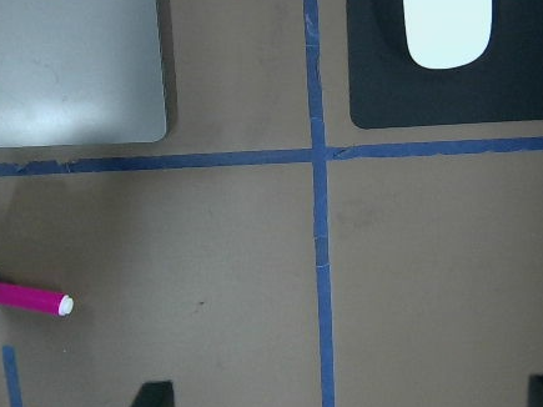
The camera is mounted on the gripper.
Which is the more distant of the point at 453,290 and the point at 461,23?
point at 453,290

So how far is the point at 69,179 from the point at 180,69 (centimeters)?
11.6

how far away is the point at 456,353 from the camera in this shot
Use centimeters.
44.7

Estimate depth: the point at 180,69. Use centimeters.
41.1

